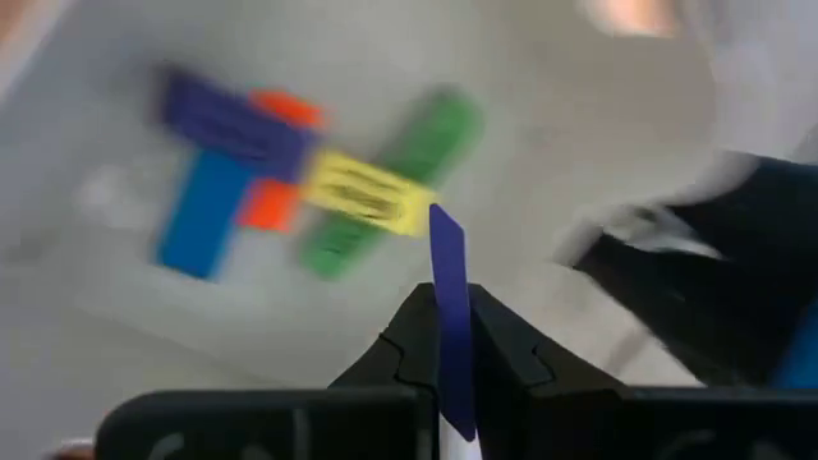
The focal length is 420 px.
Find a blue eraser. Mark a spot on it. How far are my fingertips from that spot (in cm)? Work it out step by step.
Where the fingertips would meet: at (450, 306), depth ≈ 11.0 cm
Blue eraser: at (202, 224), depth ≈ 15.6 cm
Forward = object depth − fingertip depth = 15.6 − 11.0 = 4.6 cm
Right of the fingertips ≈ -9.0 cm
Down from the fingertips ≈ -2.3 cm
Straight-line distance = √(forward² + right² + down²) = √(4.6² + (-9.0)² + (-2.3)²) = 10.4 cm
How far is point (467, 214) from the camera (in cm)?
20.3
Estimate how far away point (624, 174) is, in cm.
23.6
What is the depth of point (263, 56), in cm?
14.4
